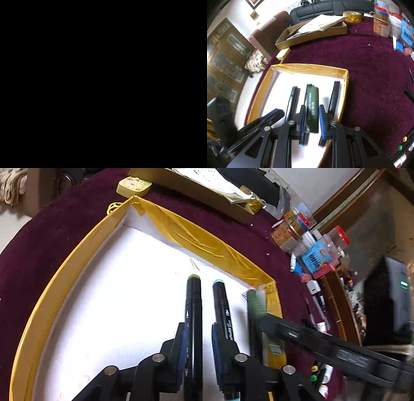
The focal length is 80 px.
<question>Camera distance of the spot at <338, 85>? Use inches.</question>
<answer>6.3 inches</answer>
<question>What is the direct line distance between the cloth near <368, 67> and the lighter near <312, 103>? Use inches.</question>
<answer>6.7 inches</answer>
<question>How far does the spot at <269, 105> sit from the spot at <293, 66>? Use inches.</question>
<answer>5.5 inches</answer>
<question>Which is closer to where the photo was taken from, the spot at <309, 63> or the lighter near <312, 103>?</question>
<answer>the lighter near <312, 103></answer>
